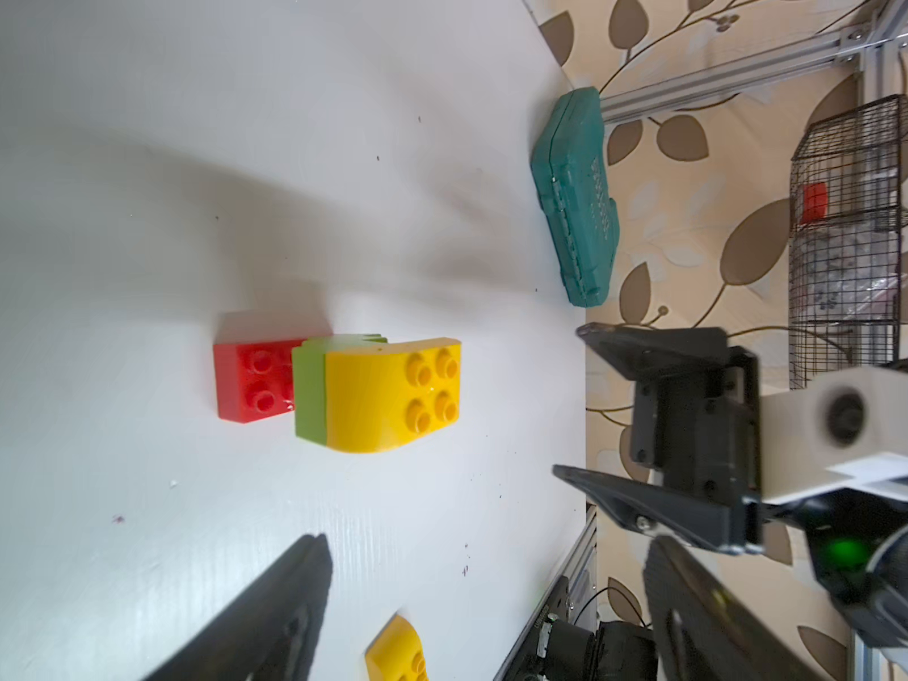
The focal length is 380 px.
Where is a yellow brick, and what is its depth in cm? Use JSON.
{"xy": [393, 384], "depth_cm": 13.2}
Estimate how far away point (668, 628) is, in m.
0.08
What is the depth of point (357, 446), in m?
0.13
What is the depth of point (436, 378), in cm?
15.0
